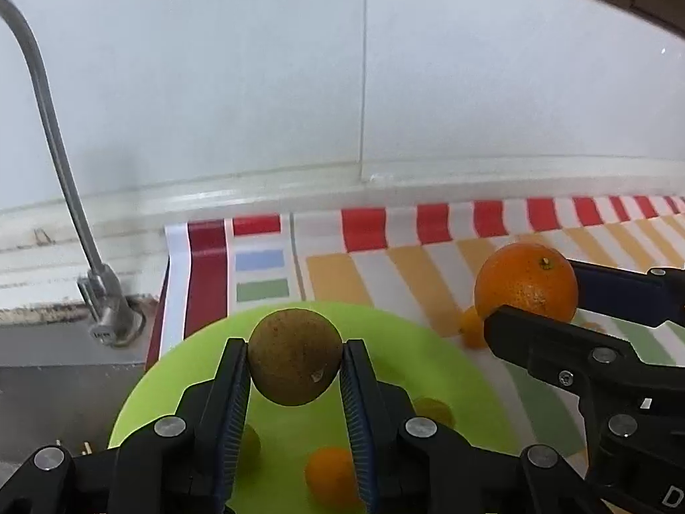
Operator: Suppose a straight sweep across the picture passes the small orange fruit at (529, 277) and then the curved faucet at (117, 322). Does it end on the right or left side? Answer in JSON.
Robot: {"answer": "left"}
Operator: Looking at this photo, which side of the curved faucet holds the small orange fruit at (529, 277), left or right? Answer in JSON.
Robot: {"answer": "right"}
Operator: Is it true that the curved faucet is closer to the camera than the small orange fruit at (529, 277)? Answer in JSON.
Robot: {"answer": "no"}
